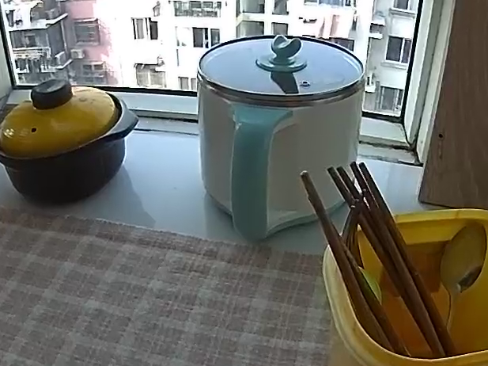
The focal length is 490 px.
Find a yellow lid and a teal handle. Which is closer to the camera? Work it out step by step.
Yellow lid: pixel (62, 116), depth ≈ 48.7 cm
Teal handle: pixel (255, 123), depth ≈ 39.7 cm
Compare the depths: 39.7 < 48.7
Closer to the camera: teal handle
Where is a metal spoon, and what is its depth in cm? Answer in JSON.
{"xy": [463, 260], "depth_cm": 32.4}
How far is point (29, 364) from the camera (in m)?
0.37
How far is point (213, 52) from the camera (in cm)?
48.3
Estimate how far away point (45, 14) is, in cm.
62.6
